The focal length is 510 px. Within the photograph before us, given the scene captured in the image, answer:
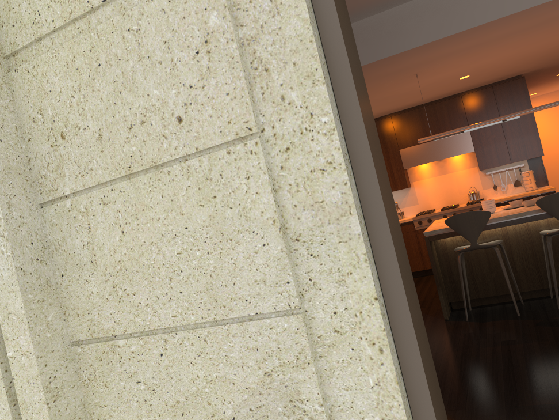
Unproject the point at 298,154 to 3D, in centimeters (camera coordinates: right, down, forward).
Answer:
(6, -16, 149)

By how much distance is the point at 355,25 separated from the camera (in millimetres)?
4734

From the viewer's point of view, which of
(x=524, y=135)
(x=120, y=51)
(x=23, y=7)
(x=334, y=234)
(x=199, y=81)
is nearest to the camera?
(x=334, y=234)

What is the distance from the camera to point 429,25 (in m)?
4.49

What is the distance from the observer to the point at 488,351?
158 inches

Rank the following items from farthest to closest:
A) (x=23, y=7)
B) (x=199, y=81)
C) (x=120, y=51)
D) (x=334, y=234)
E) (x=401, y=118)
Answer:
(x=401, y=118)
(x=23, y=7)
(x=120, y=51)
(x=199, y=81)
(x=334, y=234)

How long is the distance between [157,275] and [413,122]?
696 cm

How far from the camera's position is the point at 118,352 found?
71.8 inches

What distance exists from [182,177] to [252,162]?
260 mm

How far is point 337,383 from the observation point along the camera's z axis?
4.93ft

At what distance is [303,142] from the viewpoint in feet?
4.85

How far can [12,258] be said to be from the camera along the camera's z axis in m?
1.79

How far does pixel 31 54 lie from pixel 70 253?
0.75 meters

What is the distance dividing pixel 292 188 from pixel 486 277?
437cm

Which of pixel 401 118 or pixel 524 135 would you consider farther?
pixel 401 118

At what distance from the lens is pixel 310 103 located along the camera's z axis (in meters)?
1.46

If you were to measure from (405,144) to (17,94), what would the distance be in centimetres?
687

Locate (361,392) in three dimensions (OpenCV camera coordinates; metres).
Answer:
(0.24, 0.53, 1.48)

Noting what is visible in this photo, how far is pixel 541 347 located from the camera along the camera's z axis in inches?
152

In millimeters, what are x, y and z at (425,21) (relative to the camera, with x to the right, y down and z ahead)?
(1289, -1662, 4497)

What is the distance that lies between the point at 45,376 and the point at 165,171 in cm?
86

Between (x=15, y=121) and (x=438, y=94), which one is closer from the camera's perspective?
(x=15, y=121)

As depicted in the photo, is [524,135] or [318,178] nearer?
[318,178]
